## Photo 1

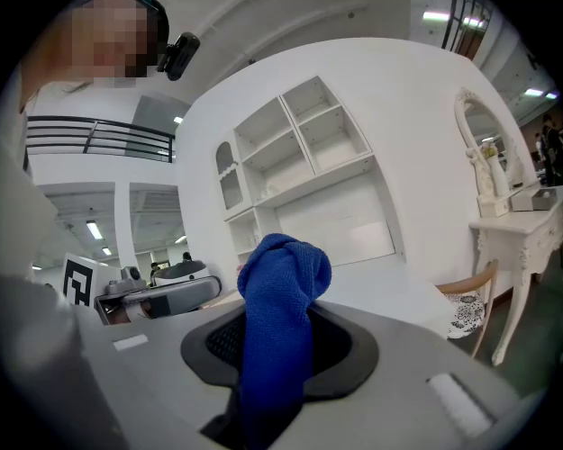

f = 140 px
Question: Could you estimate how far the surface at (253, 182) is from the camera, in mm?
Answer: ~885mm

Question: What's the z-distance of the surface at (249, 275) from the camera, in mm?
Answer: ~95mm

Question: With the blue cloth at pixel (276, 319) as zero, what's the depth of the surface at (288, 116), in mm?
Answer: ~598mm

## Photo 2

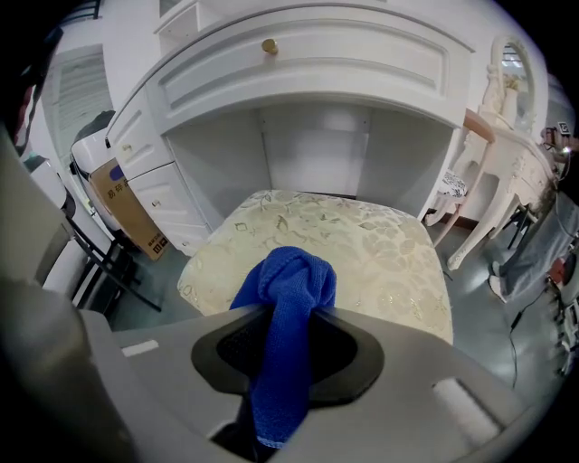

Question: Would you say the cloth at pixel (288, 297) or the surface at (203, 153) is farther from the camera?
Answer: the surface at (203, 153)

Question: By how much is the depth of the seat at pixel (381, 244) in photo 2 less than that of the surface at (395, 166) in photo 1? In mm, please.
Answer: 321mm

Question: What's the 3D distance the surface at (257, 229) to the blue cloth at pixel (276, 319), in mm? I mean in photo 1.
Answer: ~1060mm

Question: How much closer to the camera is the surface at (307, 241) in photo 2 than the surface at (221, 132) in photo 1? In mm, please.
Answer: 1095mm

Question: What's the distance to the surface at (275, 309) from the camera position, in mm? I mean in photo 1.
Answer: ~75mm

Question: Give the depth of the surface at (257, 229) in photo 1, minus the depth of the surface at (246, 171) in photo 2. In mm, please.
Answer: 533mm

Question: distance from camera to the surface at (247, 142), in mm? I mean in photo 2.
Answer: ~538mm

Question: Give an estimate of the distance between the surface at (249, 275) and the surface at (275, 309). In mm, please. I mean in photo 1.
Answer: ~32mm

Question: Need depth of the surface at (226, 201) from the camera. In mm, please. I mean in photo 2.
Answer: ~480mm

